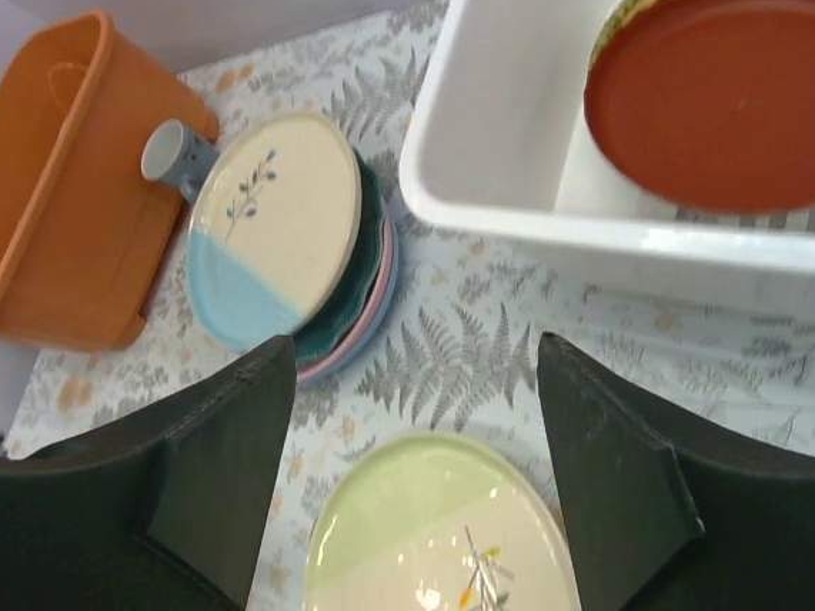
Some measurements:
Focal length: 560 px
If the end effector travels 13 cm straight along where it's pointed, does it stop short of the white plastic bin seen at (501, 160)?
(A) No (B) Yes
B
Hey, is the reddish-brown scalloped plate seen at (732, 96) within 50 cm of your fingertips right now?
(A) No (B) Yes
B
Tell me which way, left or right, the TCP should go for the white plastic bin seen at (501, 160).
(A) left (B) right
B
